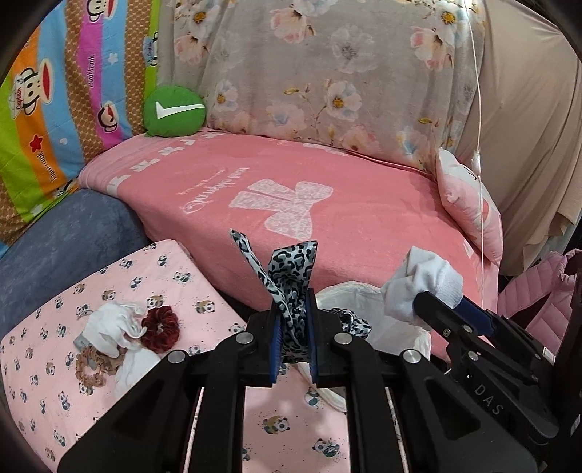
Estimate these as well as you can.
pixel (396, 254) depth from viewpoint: 463mm
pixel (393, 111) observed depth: 729mm
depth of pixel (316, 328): 84mm
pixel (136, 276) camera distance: 365mm
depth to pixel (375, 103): 733mm
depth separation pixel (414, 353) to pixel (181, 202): 439mm
